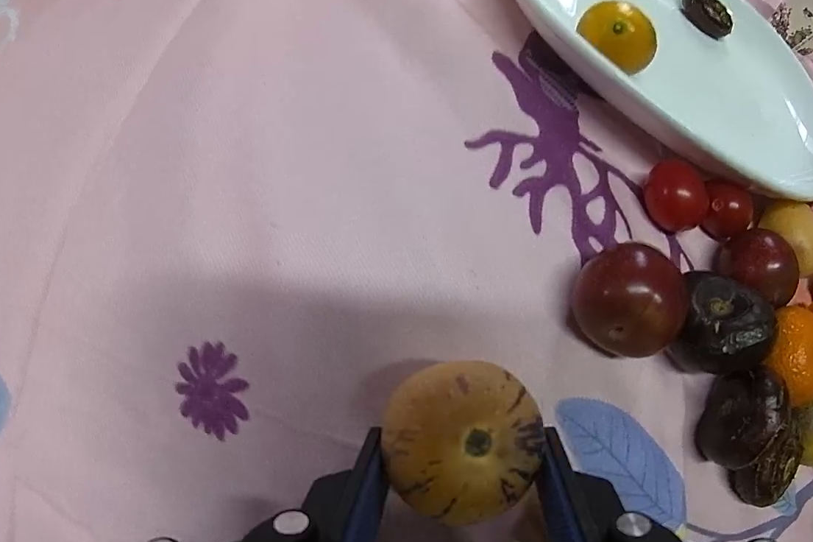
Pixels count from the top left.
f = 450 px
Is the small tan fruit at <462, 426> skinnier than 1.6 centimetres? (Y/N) N.
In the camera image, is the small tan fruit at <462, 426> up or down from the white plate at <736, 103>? Down.
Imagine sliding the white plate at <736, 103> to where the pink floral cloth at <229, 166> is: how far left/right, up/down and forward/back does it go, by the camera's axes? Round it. Left 26 centimetres; down 9 centimetres; back 9 centimetres.
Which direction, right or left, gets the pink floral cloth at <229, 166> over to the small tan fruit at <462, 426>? Right.
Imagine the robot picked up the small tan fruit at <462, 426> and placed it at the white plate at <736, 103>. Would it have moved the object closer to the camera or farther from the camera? Farther.
